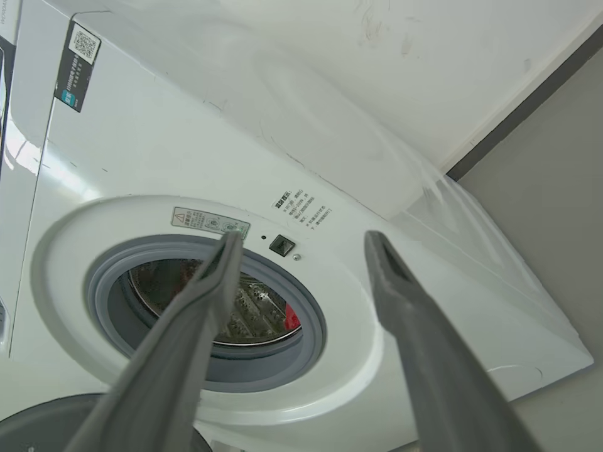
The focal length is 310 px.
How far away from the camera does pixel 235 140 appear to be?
0.258m

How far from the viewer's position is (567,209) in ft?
1.938

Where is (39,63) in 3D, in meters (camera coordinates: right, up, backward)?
(-0.209, 0.129, -0.233)

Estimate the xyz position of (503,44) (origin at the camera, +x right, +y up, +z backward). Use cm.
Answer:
(48.0, 43.3, -71.2)

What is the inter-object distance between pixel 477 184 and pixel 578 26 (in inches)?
16.40

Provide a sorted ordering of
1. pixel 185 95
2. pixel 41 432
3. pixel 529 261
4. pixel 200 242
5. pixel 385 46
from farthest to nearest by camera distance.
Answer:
pixel 385 46 > pixel 529 261 > pixel 41 432 > pixel 200 242 > pixel 185 95

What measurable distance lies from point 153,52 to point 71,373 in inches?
22.35

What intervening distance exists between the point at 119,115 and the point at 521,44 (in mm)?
880

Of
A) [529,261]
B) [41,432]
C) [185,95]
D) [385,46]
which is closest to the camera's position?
[185,95]

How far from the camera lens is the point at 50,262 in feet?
1.264

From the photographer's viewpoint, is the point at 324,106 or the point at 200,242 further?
the point at 324,106

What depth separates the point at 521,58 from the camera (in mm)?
725

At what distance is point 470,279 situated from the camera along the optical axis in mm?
336

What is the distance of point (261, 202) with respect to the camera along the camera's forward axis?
0.291 metres

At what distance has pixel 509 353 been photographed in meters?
0.406

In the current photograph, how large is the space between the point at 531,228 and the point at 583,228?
98mm

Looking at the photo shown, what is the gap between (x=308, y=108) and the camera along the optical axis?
0.423 meters

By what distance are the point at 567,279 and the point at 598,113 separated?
384mm

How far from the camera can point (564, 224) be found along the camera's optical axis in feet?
1.909

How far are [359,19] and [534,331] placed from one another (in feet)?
2.358

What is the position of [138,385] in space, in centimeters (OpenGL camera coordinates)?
(-3.2, -3.2, -6.0)

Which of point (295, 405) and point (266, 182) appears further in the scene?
point (295, 405)
